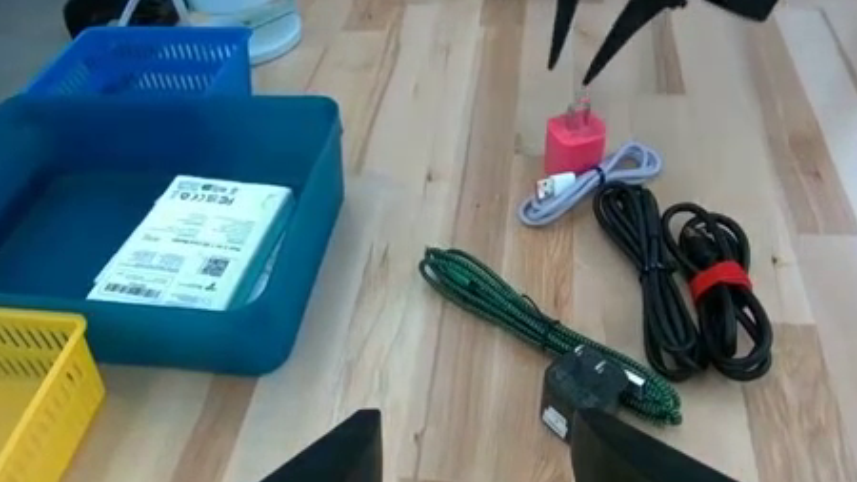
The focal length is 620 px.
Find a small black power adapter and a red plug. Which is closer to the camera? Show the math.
Small black power adapter: pixel (589, 381), depth ≈ 28.8 cm
Red plug: pixel (577, 126), depth ≈ 40.7 cm
Comparison: 28.8 < 40.7
Answer: small black power adapter
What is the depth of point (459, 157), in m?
0.460
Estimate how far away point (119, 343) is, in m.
0.342
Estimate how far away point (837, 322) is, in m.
0.344
